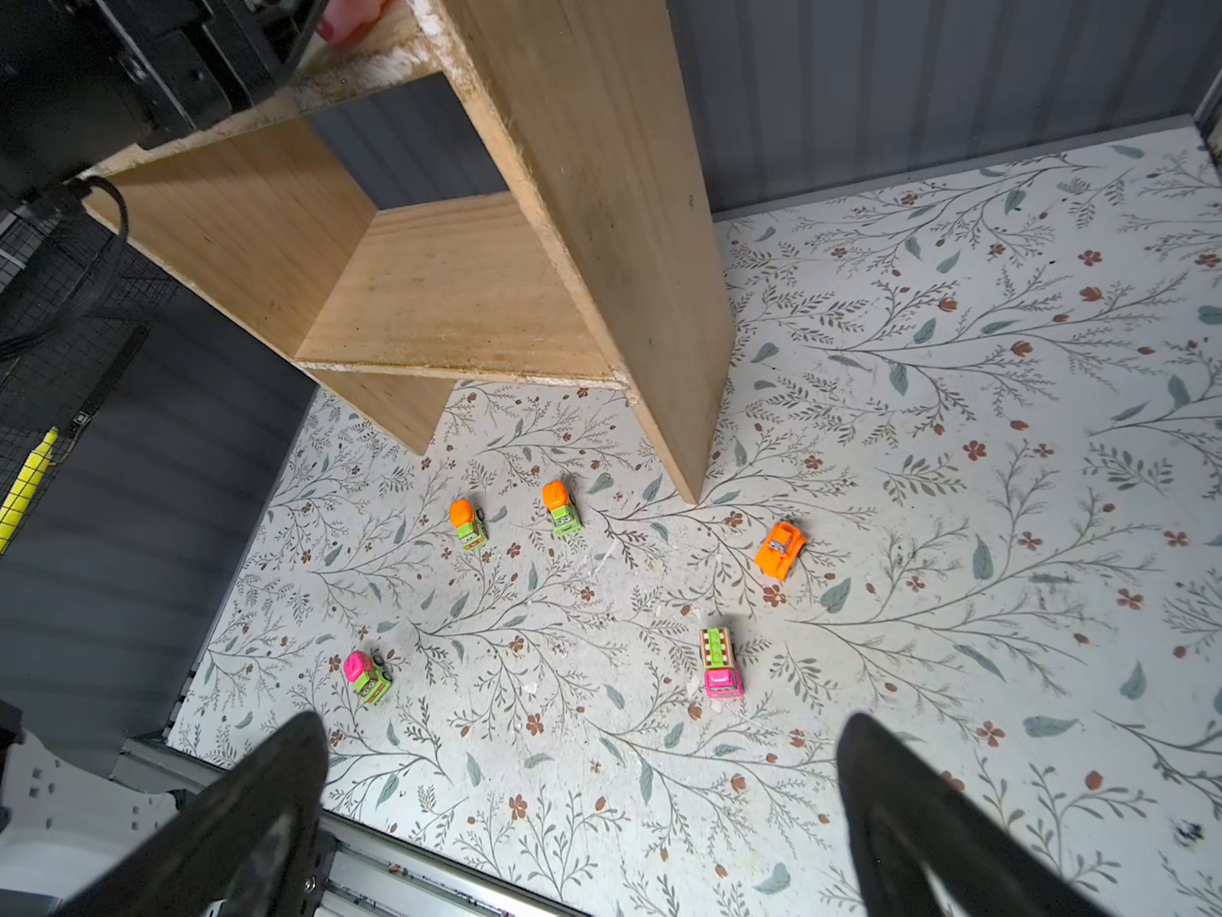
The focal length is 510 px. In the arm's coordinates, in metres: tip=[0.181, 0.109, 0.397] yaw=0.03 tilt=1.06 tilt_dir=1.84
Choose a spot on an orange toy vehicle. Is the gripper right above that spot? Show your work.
Orange toy vehicle: at (785, 542)
Going straight down, the gripper lands at: (773, 770)
Offset right in the picture ≈ 0.043 m
Offset up in the picture ≈ 0.157 m
Picture right, in the arm's axes = (cos(yaw), sin(yaw)) = (cos(0.03), sin(0.03)) = (1.000, 0.030)
Picture up, in the arm's axes = (-sin(yaw), cos(yaw)) = (-0.030, 1.000)
Move = offset right × picture right + offset up × picture up = 0.043 × (1.000, 0.030) + 0.157 × (-0.030, 1.000) = (0.038, 0.158) m
Goal = tip + move = (0.181, 0.109) + (0.038, 0.158) = (0.219, 0.267) m
Distance to move = √(0.038² + 0.158²) = 0.163 m
Lined up (within 0.02 m)? 0.163 ≥ 0.02, so no
